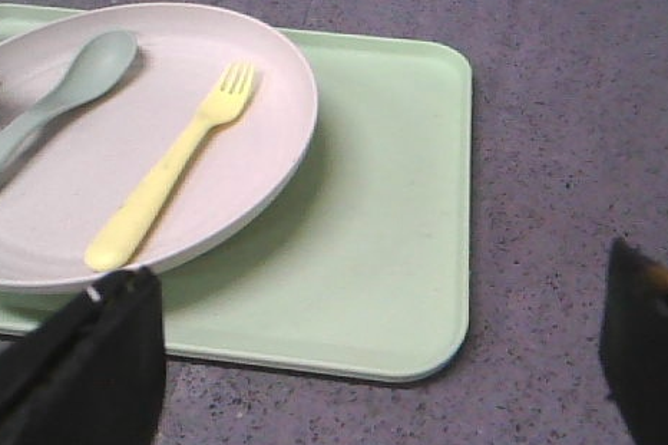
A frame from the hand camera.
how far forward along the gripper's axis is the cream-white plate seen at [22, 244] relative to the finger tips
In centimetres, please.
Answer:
22 centimetres
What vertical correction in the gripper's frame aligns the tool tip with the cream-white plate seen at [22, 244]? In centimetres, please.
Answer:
12 centimetres down
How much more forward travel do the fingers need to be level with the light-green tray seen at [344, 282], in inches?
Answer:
8 inches
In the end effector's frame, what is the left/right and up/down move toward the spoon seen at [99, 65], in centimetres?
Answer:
18 centimetres to the left, then 6 centimetres down
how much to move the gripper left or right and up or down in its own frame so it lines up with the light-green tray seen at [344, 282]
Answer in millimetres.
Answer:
14 millimetres to the left, then 129 millimetres down
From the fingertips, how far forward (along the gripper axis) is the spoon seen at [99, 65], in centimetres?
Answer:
35 centimetres
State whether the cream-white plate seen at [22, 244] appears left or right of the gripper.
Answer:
Left
